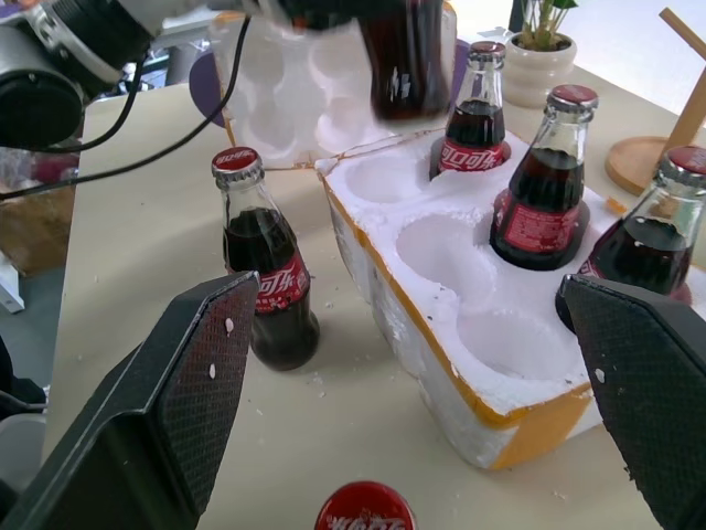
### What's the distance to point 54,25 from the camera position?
0.277 meters

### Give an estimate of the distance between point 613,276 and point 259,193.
0.206 meters

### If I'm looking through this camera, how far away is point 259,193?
0.259 meters

